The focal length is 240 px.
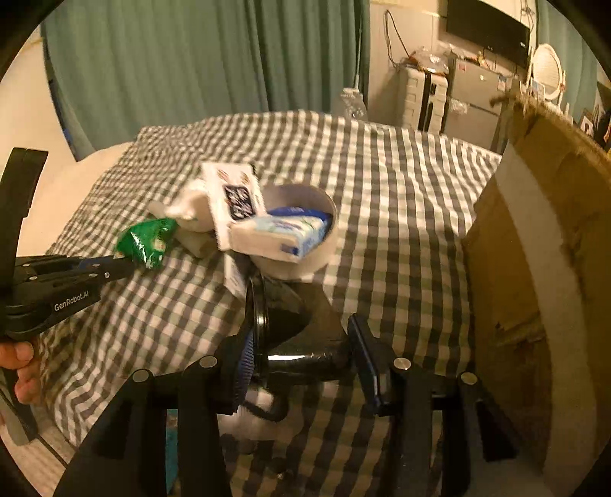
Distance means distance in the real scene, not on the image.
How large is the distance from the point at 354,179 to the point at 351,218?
57 mm

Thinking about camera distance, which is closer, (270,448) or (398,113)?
(270,448)

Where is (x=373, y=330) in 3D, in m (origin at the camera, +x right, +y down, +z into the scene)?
(0.046, 0.049, 0.148)

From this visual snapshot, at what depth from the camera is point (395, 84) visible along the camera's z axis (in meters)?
1.327

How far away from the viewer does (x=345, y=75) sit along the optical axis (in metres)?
1.418

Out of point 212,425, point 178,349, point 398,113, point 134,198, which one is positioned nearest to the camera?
point 212,425

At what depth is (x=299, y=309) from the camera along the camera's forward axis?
129mm

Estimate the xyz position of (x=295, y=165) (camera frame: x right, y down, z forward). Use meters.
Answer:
(-0.011, -0.105, 0.259)

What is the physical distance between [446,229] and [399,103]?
157.2cm

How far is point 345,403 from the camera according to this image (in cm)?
12.3

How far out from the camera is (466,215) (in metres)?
0.200

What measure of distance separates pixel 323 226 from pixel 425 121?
1.487 meters

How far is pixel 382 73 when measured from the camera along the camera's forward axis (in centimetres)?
129.2

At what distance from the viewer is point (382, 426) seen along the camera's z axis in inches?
4.33

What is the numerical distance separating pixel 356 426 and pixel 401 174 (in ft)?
0.811

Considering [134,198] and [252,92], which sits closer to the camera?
[134,198]

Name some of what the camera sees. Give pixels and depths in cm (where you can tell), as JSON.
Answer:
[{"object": "white cup", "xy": [302, 263]}, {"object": "labelled carton", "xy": [235, 198], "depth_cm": 16.8}, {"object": "open cardboard box", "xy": [535, 267]}, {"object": "packet", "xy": [147, 239], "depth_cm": 17.5}, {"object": "black round container", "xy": [290, 317], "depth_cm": 12.1}]

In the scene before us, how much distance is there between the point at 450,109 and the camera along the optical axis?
1.040 metres
